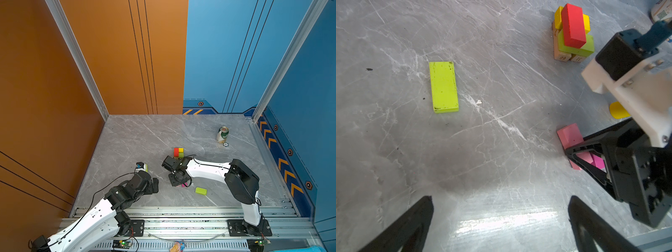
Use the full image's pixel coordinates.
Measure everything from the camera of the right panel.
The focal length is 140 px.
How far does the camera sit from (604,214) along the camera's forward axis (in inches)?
8.96

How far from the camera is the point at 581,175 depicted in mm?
228

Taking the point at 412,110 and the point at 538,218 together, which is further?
the point at 538,218

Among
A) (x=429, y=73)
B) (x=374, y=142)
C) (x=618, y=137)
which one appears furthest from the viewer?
(x=429, y=73)

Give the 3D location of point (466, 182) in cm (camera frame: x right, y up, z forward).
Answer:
(-4.7, -6.6, 17.9)

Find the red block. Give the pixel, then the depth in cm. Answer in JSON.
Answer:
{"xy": [572, 25], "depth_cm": 21.6}

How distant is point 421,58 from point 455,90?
0.219ft

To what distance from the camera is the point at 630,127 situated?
0.463ft

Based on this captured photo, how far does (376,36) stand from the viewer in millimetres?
177

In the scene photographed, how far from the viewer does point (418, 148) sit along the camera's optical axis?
170 millimetres

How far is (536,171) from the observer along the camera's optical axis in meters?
0.207

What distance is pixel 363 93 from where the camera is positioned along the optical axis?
16.3 cm

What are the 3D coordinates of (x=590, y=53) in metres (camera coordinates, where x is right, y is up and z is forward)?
(0.149, 0.117, 0.246)

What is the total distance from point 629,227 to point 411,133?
35.5 centimetres

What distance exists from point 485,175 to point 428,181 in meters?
0.068

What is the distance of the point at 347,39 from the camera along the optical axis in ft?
0.548

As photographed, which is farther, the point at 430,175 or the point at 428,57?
the point at 428,57

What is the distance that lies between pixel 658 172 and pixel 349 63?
33.3 centimetres
